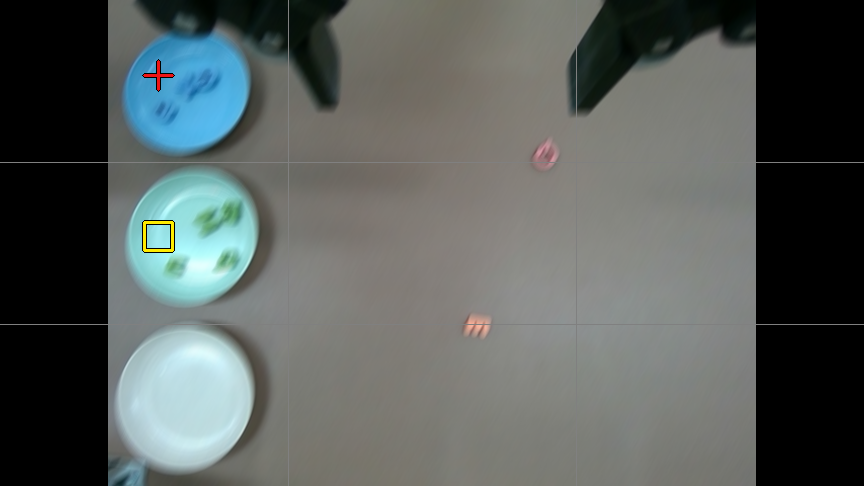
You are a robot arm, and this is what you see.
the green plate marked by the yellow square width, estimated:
19.7 cm
